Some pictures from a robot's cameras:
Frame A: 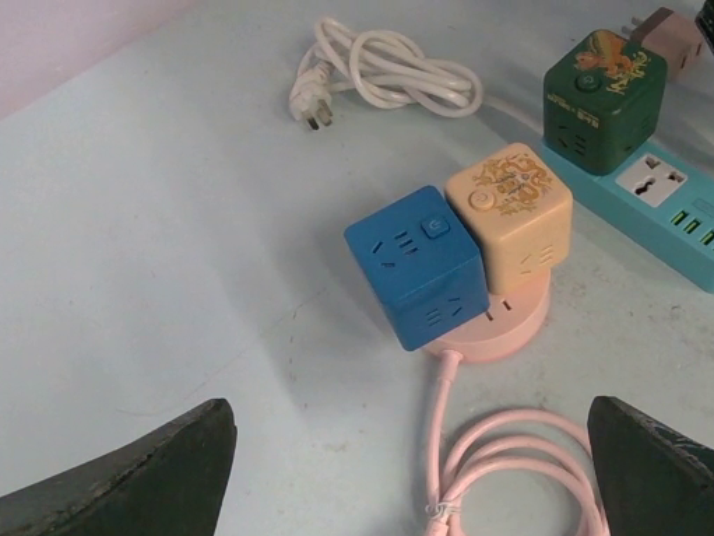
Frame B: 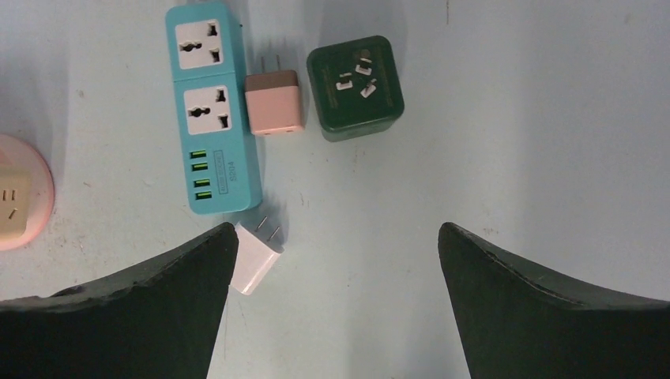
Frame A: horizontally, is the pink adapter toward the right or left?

right

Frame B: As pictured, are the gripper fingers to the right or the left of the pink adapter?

right

